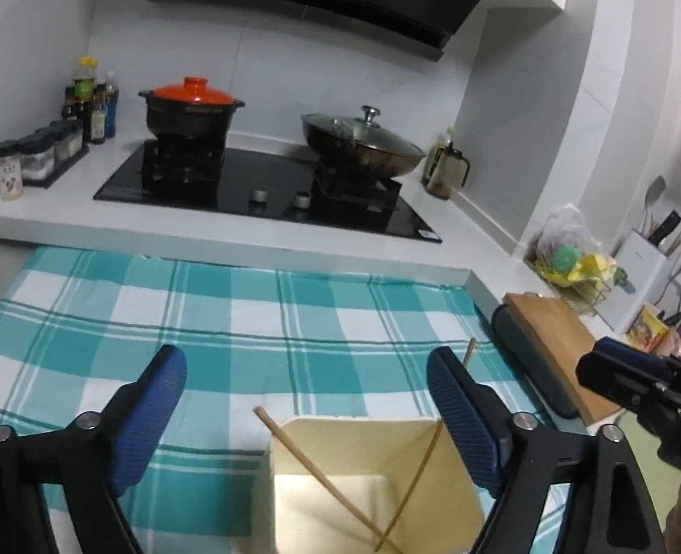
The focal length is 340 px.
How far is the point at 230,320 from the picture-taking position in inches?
18.17

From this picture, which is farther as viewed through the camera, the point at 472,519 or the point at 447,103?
the point at 447,103

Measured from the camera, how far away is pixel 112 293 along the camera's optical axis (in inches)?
16.49

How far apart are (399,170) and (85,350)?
706 millimetres

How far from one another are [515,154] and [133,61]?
3.740 feet

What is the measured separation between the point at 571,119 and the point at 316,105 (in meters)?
0.745

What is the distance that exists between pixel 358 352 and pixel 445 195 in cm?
78.9

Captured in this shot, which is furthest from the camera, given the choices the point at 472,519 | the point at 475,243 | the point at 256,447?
the point at 475,243

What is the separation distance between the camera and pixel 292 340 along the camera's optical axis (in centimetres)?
47.2

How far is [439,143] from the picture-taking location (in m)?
1.085

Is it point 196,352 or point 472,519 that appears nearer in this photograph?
point 472,519

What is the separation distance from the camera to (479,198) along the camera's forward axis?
99.0cm

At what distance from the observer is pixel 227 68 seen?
81.9 cm

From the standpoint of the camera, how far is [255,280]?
1.793ft

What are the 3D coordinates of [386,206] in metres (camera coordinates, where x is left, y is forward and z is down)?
(-0.115, 0.828, -0.171)

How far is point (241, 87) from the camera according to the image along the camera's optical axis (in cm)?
86.8

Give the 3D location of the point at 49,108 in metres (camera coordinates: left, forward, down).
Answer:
(0.704, 0.531, -0.409)

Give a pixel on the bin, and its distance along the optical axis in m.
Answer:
(468,501), 0.218 m
